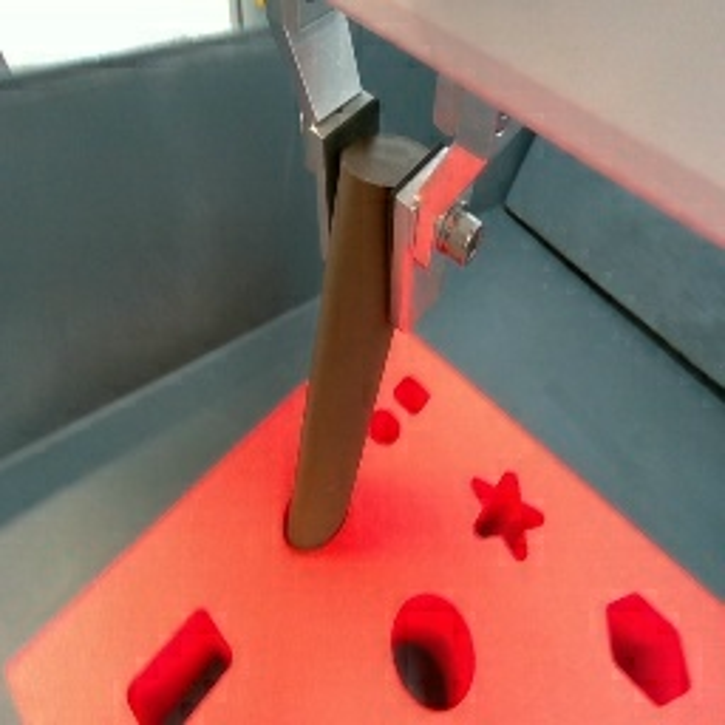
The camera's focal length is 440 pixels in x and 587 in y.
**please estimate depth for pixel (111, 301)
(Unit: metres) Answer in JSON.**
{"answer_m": 0.270}

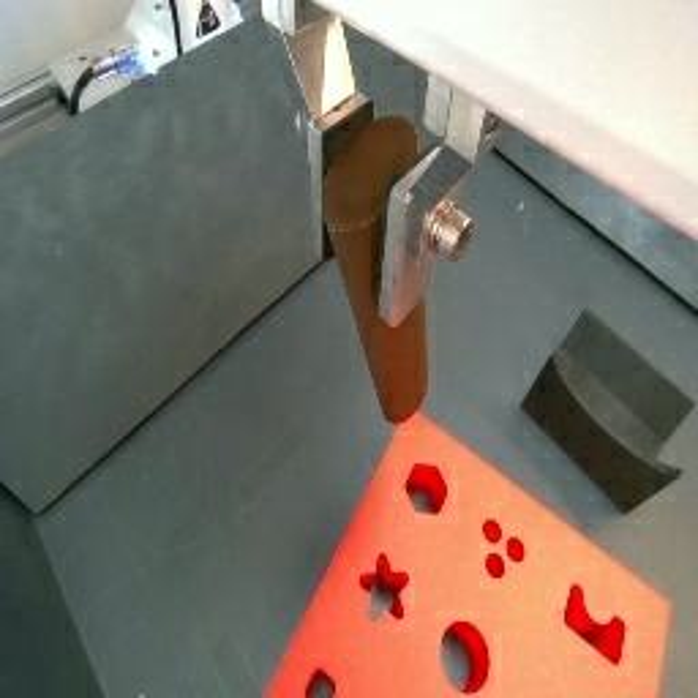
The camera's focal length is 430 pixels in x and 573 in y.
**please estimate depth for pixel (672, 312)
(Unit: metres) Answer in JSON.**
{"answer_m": 0.501}

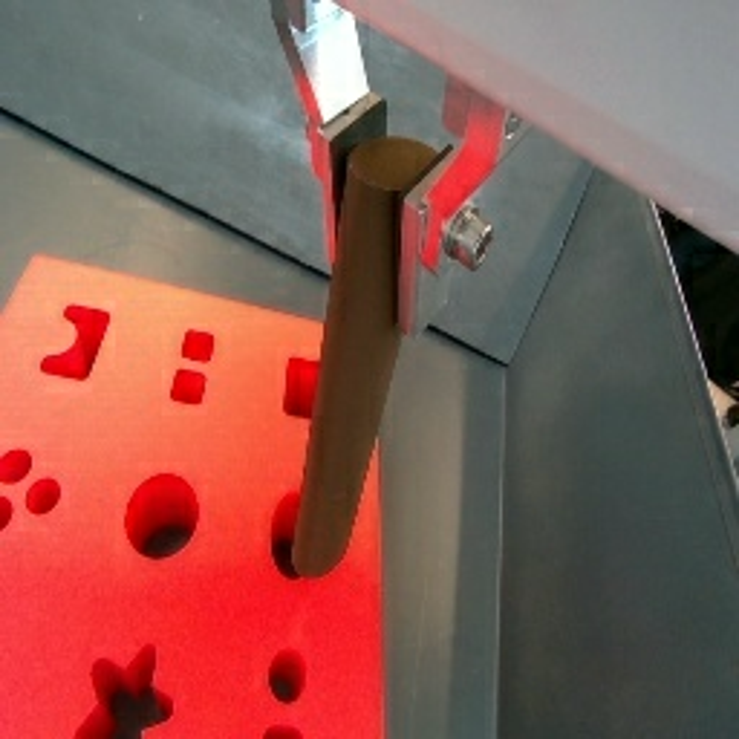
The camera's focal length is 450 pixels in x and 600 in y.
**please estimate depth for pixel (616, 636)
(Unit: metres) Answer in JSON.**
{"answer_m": 0.232}

